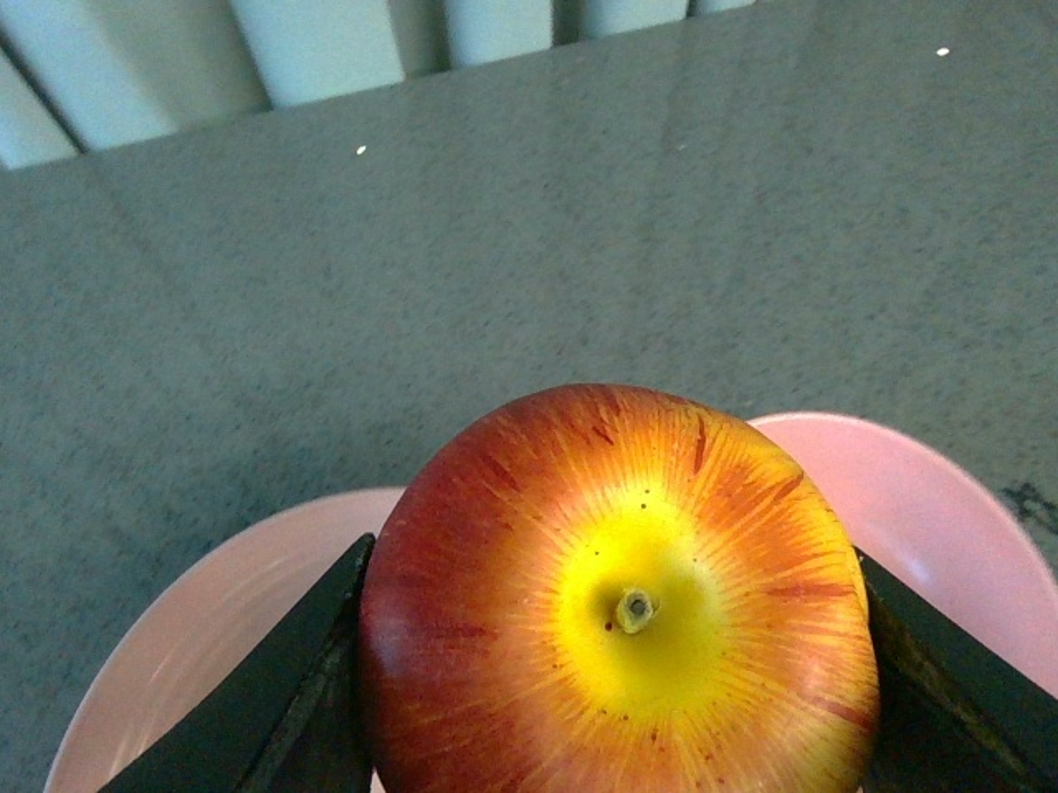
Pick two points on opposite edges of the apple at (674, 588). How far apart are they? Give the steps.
Actual size ≈ 6.1 cm
Opposite edges: (364, 588), (863, 588)
Apparent size = 863 − 364 = 499 px
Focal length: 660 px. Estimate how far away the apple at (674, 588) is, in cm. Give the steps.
Distance from the camera = focal length × actual size ÷ apparent size = 660 × 6.1 ÷ 499 = 8.1 cm
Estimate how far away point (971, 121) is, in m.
0.425
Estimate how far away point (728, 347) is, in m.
0.326
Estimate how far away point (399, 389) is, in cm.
31.1
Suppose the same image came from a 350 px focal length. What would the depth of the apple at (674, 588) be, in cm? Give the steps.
Distance from the camera = focal length × actual size ÷ apparent size = 350 × 6.1 ÷ 499 = 4.3 cm
